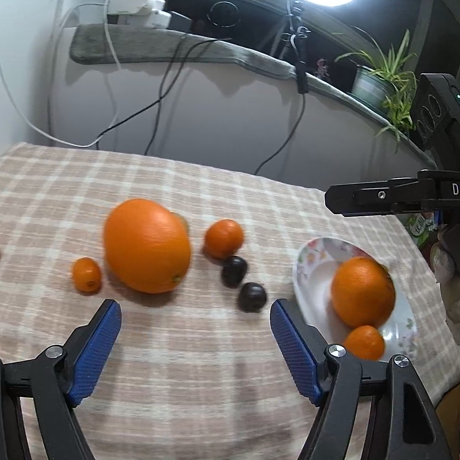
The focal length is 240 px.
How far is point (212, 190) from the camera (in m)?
0.313
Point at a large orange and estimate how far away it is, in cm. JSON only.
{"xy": [147, 245], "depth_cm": 15.6}
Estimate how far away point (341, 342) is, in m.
0.181
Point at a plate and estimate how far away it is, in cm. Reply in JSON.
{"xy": [318, 259], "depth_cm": 23.3}
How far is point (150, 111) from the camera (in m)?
0.430
